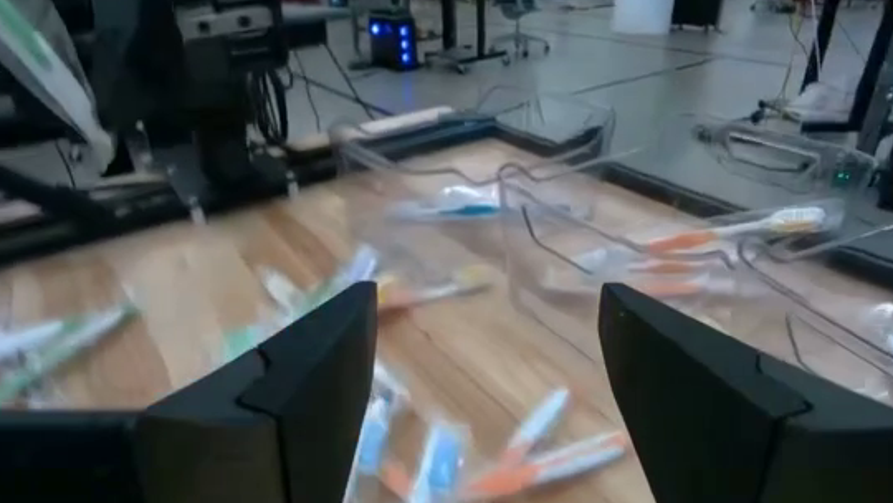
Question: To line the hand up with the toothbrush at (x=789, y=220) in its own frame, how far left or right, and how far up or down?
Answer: 21.8 centimeters to the right; 7.2 centimeters down.

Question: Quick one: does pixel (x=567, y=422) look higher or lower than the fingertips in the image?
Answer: Lower.

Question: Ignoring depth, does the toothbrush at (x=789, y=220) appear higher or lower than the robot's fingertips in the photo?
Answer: Higher.

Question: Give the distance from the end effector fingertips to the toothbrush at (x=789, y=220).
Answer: 32.4 centimeters.

